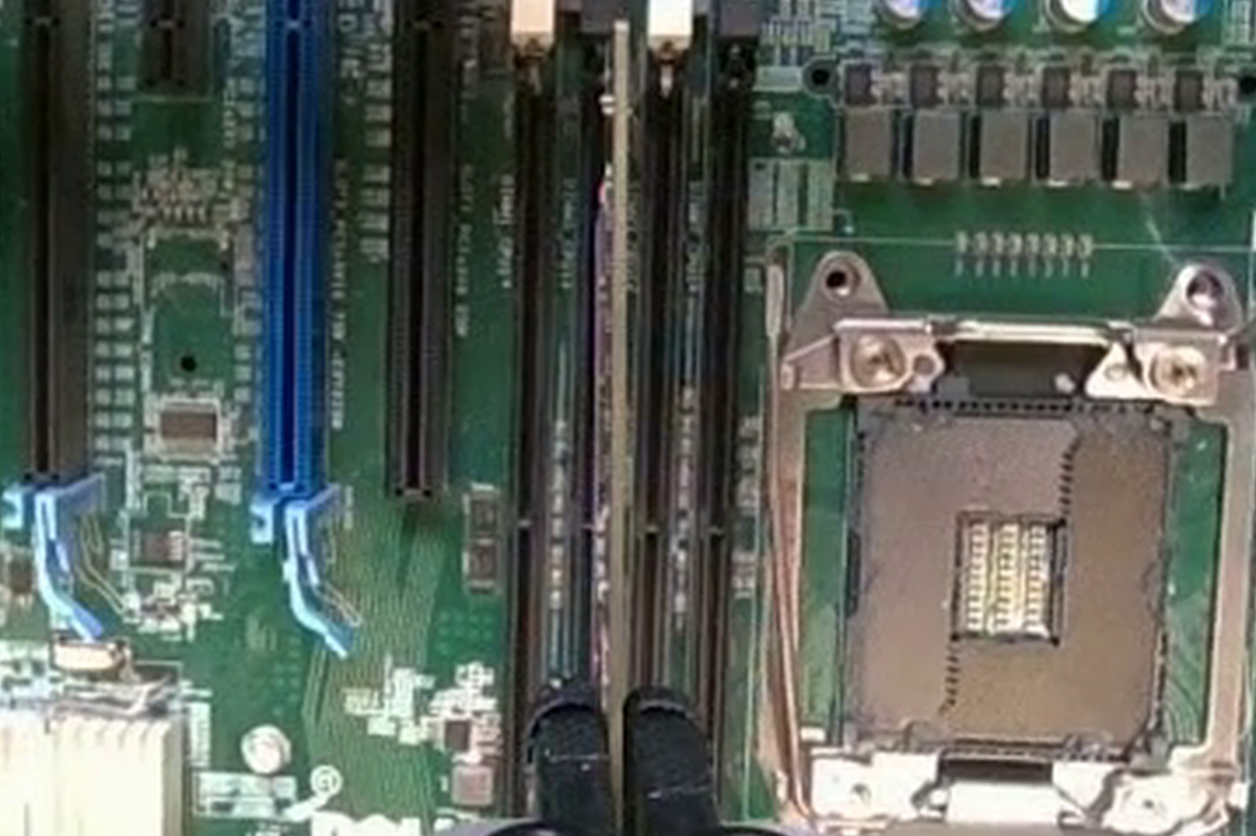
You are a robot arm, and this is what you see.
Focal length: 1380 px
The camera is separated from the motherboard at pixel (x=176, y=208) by 23.1 cm.
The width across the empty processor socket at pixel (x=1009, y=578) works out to 5.0 cm.
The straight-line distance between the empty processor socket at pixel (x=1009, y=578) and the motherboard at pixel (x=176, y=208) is 14.9 cm.
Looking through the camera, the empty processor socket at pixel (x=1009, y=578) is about 22.1 cm away.
